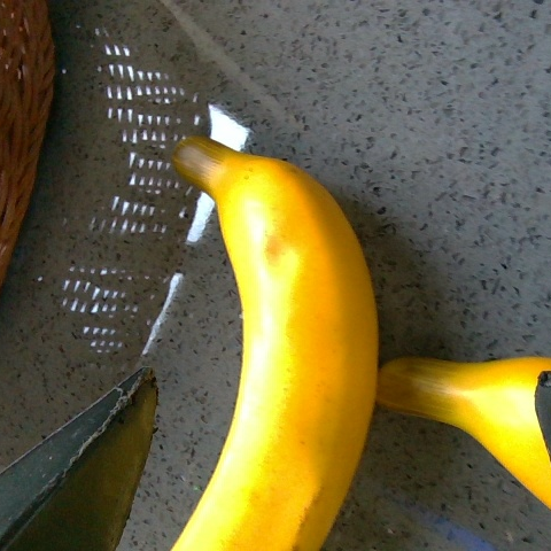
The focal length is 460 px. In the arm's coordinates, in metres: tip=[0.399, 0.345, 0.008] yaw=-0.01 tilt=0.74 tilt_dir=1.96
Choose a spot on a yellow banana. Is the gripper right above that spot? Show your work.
Yellow banana: at (486, 398)
Spot straight below the gripper: (364, 378)
Offset right in the image ≈ 0.030 m
Offset up in the image ≈ -0.005 m
Image right, in the arm's axes = (cos(yaw), sin(yaw)) = (cos(-0.01), sin(-0.01)) = (1.000, -0.010)
Image up, in the arm's axes = (-sin(yaw), cos(yaw)) = (0.010, 1.000)
Move = offset right × image right + offset up × image up = 0.030 × (1.000, -0.010) + (-0.005) × (0.010, 1.000) = (0.030, -0.005) m
New position = tip + move = (0.399, 0.345) + (0.030, -0.005) = (0.429, 0.340) m
Length of the move = √(0.030² + (-0.005)²) = 0.030 m
Lined up (within 0.02 m)? 0.030 ≥ 0.02, so no
